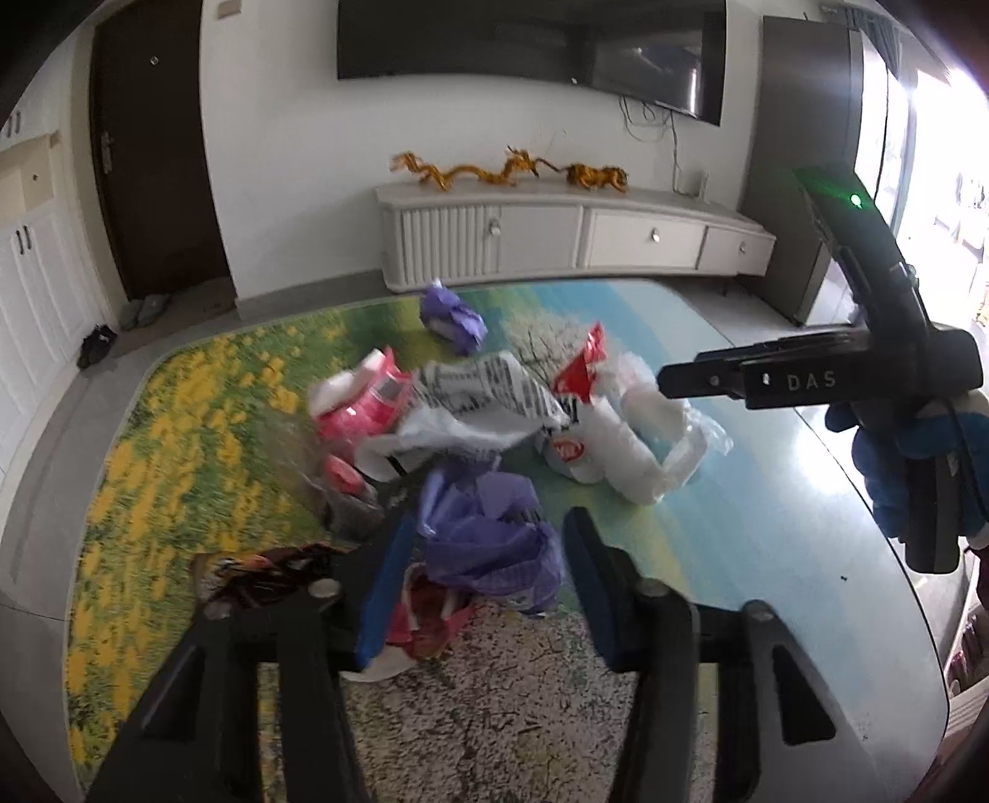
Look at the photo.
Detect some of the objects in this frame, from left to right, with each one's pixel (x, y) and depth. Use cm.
1. red plastic wrapper: [339, 475], 13.3 cm
2. pink plastic package: [376, 409], 21.2 cm
3. red plastic wrapper: [428, 615], 12.1 cm
4. purple crumpled wrapper: [442, 311], 27.5 cm
5. white tv cabinet: [472, 232], 102.6 cm
6. purple crumpled wrapper: [485, 533], 12.4 cm
7. red plastic wrapper: [578, 378], 21.6 cm
8. golden dragon figurine: [585, 176], 111.1 cm
9. white plastic bag: [612, 440], 18.9 cm

